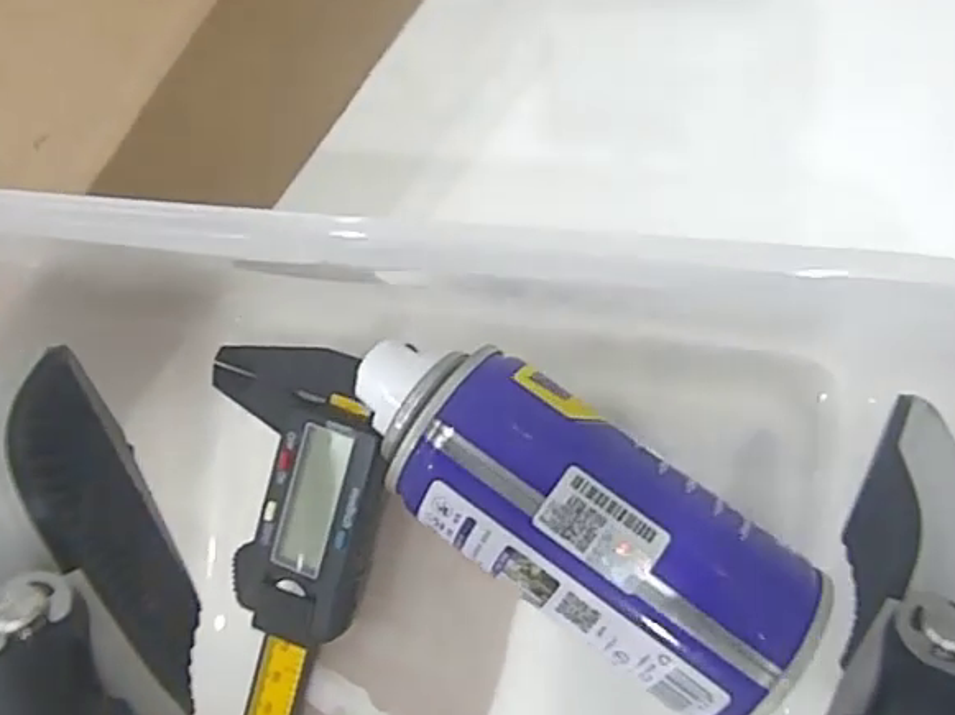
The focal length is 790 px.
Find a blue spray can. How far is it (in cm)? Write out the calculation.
Position in the image: (613, 549)
Endpoints: (356, 363), (799, 677)
Apparent span = sqrt((799 - 356)^2 + (677 - 363)^2) = 543 px
Actual span: about 11.5 cm
Distance from the camera = focal length * actual span / apparent span = 790 * 11.5 / 543 = 16.7 cm
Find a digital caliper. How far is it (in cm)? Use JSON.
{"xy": [308, 525], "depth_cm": 20.4}
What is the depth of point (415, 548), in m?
0.218
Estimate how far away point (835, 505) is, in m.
0.192
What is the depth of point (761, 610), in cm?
15.4
